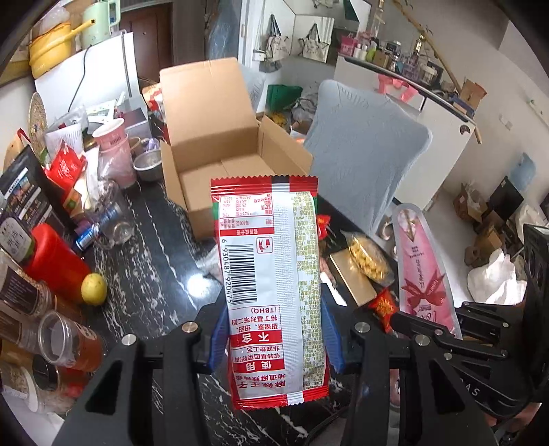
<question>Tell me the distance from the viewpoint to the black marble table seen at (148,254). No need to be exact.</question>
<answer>~0.35 m.</answer>
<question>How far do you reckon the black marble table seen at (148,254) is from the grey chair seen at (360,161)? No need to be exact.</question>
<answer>~0.68 m.</answer>
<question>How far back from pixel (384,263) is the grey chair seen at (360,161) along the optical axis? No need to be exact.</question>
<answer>~0.31 m.</answer>
